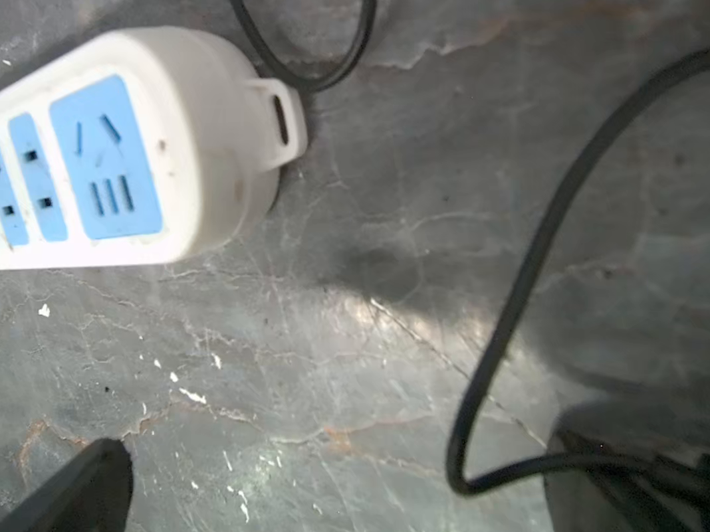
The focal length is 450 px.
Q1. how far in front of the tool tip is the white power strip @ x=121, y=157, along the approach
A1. about 3.4 centimeters

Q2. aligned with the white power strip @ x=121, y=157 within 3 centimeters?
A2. no

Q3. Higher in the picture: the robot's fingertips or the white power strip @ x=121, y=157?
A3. the white power strip @ x=121, y=157

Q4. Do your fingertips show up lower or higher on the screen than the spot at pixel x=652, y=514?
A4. higher

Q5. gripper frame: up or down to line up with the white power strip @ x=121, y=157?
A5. up

